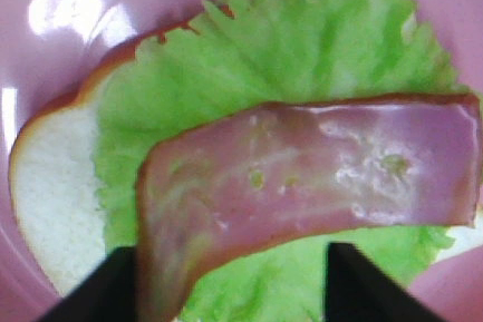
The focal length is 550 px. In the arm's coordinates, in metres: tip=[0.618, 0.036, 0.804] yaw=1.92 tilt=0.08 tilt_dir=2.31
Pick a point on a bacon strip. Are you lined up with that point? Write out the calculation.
Bacon strip: pixel (262, 177)
Spot straight below the gripper: (223, 243)
Gap right in the picture ≈ 0.010 m
Gap up in the picture ≈ 0.013 m
Picture right, in the arm's axes = (cos(yaw), sin(yaw)) = (cos(1.92), sin(1.92)) = (-0.342, 0.940)
Picture up, in the arm's axes = (-sin(yaw), cos(yaw)) = (-0.940, -0.342)
Move = gap right × picture right + gap up × picture up = 0.010 × (-0.342, 0.940) + 0.013 × (-0.940, -0.342) = (-0.016, 0.005) m
Goal = tip + move = (0.618, 0.036) + (-0.016, 0.005) = (0.602, 0.041) m
Length of the move = √((-0.016)² + 0.005²) = 0.017 m
Lined up (within 0.02 m)? 0.017 < 0.02, so yes
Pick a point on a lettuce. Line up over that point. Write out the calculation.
Lettuce: pixel (319, 36)
Spot straight below the gripper: (223, 243)
Gap right in the picture ≈ 0.027 m
Gap up in the picture ≈ 0.048 m
Picture right, in the arm's axes = (cos(yaw), sin(yaw)) = (cos(1.92), sin(1.92)) = (-0.342, 0.940)
Picture up, in the arm's axes = (-sin(yaw), cos(yaw)) = (-0.940, -0.342)
Move = gap right × picture right + gap up × picture up = 0.027 × (-0.342, 0.940) + 0.048 × (-0.940, -0.342) = (-0.054, 0.009) m
Goal = tip + move = (0.618, 0.036) + (-0.054, 0.009) = (0.564, 0.045) m
Length of the move = √((-0.054)² + 0.009²) = 0.055 m
Lined up already (within 0.02 m)? 0.055 ≥ 0.02, so no
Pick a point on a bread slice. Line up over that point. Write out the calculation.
Bread slice: pixel (55, 185)
Spot straight below the gripper: (223, 243)
Gap right in the picture ≈ -0.047 m
Gap up in the picture ≈ 0.003 m
Picture right, in the arm's axes = (cos(yaw), sin(yaw)) = (cos(1.92), sin(1.92)) = (-0.342, 0.940)
Picture up, in the arm's axes = (-sin(yaw), cos(yaw)) = (-0.940, -0.342)
Move = gap right × picture right + gap up × picture up = -0.047 × (-0.342, 0.940) + 0.003 × (-0.940, -0.342) = (0.013, -0.045) m
Goal = tip + move = (0.618, 0.036) + (0.013, -0.045) = (0.631, -0.009) m
Length of the move = √(0.013² + (-0.045)²) = 0.047 m
Lined up already (within 0.02 m)? 0.047 ≥ 0.02, so no
